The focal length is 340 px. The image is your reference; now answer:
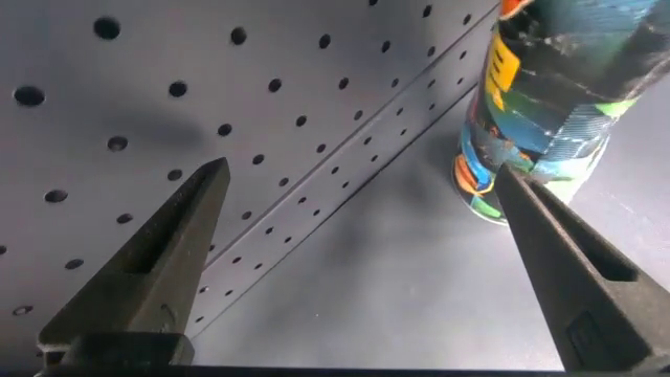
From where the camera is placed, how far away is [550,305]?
0.095 meters

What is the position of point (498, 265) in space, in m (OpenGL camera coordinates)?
(0.087, -0.038, -0.185)

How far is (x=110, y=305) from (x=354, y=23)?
12.2 cm

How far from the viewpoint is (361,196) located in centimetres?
21.7

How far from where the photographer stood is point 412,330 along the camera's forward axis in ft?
0.587

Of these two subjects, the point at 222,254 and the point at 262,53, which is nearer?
the point at 262,53

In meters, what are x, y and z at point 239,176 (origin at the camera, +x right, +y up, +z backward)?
(-0.041, 0.007, -0.150)

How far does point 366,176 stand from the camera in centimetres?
21.8

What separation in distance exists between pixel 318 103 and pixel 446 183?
100 mm

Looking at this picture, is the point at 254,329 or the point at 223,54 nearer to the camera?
the point at 223,54

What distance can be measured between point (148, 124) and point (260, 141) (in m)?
0.045

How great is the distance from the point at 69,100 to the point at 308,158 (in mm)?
99

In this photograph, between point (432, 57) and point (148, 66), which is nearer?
point (148, 66)

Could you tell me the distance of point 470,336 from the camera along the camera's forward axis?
6.81 inches

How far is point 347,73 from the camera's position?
15.1cm

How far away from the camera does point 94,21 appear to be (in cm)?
8.5

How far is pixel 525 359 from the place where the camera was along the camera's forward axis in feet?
0.545

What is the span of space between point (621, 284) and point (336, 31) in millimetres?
117

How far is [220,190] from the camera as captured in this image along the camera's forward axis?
0.120 meters

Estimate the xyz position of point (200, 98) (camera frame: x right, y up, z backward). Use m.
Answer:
(-0.044, 0.031, -0.115)

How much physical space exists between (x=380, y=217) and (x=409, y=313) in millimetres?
56
